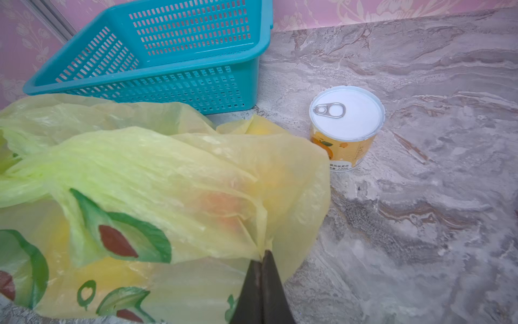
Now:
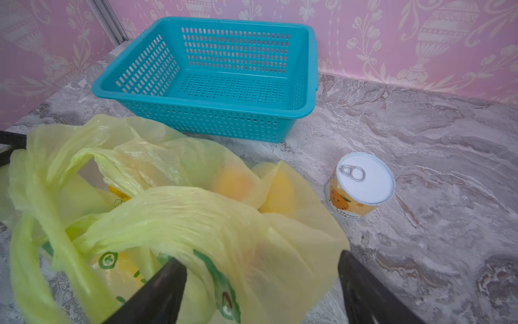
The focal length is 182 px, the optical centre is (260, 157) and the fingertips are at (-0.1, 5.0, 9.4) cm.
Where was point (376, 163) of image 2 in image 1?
[358, 94]
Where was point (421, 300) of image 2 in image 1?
[445, 249]
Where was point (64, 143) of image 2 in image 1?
out of view
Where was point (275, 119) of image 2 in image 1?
[228, 69]
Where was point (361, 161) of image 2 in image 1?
[339, 96]
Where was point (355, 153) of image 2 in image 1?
[332, 91]
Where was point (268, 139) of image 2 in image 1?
[235, 106]
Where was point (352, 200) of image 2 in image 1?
[333, 142]
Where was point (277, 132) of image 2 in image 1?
[240, 91]
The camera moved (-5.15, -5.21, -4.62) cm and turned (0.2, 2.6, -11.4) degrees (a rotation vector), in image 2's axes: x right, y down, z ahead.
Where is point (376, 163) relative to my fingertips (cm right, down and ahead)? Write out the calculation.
Match in image 1: (358, 94)
Lens distortion: small, but non-square pixels can throw off triangulation
Estimated depth: about 25.6 cm
Right of the camera = (x - centre x) * depth / focal length = (376 - 260) * 25.6 / 182 = 16.3 cm
Down from the camera = (y - centre y) * depth / focal length = (163 - 157) * 25.6 / 182 = 0.8 cm
Offset = (right, down, depth) - fingertips = (16.3, 0.8, 25.6) - (-0.1, 5.0, 9.4) = (16.4, -4.2, 16.2) cm
Between the fingers? no
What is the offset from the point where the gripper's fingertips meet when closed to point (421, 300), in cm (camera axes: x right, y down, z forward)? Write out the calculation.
Match in image 1: (445, 249)
Lens distortion: small, but non-square pixels can throw off triangulation
Estimated depth: about 22.4 cm
Right of the camera: about 19.8 cm
Down from the camera: about 16.6 cm
Offset = (right, down, depth) - fingertips = (19.8, 16.6, 22.4) - (-0.1, 5.0, 9.4) = (19.9, 11.6, 13.0) cm
Between the fingers? no
